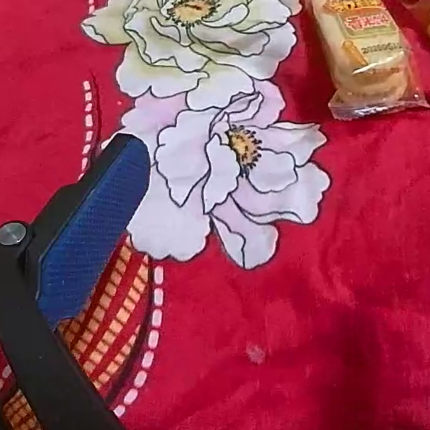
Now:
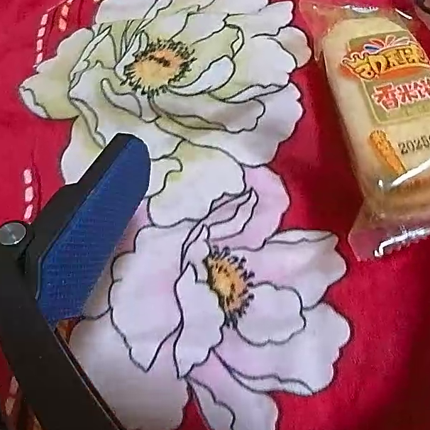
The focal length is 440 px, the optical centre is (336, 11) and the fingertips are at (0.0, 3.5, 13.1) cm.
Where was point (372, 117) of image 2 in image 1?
[344, 33]
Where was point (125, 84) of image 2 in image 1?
[169, 19]
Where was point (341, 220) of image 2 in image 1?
[322, 107]
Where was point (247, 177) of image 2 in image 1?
[256, 85]
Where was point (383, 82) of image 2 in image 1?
[352, 15]
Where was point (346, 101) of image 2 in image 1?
[326, 25]
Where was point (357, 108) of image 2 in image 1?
[334, 29]
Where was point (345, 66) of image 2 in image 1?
[326, 6]
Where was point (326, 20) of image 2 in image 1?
out of view
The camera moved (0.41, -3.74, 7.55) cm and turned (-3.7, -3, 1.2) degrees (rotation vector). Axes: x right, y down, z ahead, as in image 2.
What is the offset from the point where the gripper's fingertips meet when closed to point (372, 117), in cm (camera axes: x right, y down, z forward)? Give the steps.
In image 1: (344, 33)
Lens distortion: small
Corrected for the turn = (344, 33) rotated by (3.7, 3, -1.2) degrees = (367, 4)
Shift in y = 4 − 117 = -113 px
Pixels from centre = 4 − 11 = -7 px
Depth = (focal length × move down − pixels from centre × move ahead) / shift = (440 × (-3.74) − (-7) × 7.55) / (-113) = (-1645.6 − (-52.85)) / (-113) = -1592.75 / (-113) = 14.1 cm
Right of the camera = (x − centre x) × depth / focal length = (372 − 336) × 14.1 / 440 = 1.2 cm
Down from the camera = (y − centre y) × depth / focal length = (117 − 11) × 14.1 / 440 = 3.4 cm
From the fingertips = (right, down, depth) − fingertips = (1.2, 3.4, 14.1) − (0.0, 3.5, 13.1) = (1.2, -0.1, 1.0) cm
Would closing now pinch that exact spot? maybe
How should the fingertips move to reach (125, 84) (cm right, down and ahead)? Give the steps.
In image 1: (169, 19)
Lens distortion: large, but it mostly cancels out here
Corrected for the turn = (169, 19) rotated by (3.7, 3, -1.2) degrees = (195, -6)
Shift in y = -6 − 84 = -90 px
Pixels from centre = -6 − 11 = -17 px
Depth = (focal length × move down − pixels from centre × move ahead) / shift = (440 × (-3.74) − (-17) × 7.55) / (-90) = (-1645.6 − (-128.35)) / (-90) = -1517.25 / (-90) = 16.9 cm
Right of the camera ≈ -8.9 cm
Down from the camera ≈ 3.1 cm
From the fingertips = (right, down, depth) − fingertips = (-8.9, 3.1, 16.9) − (0.0, 3.5, 13.1) = (-8.9, -0.4, 3.8) cm
Would closing now pinch that exact spot? no
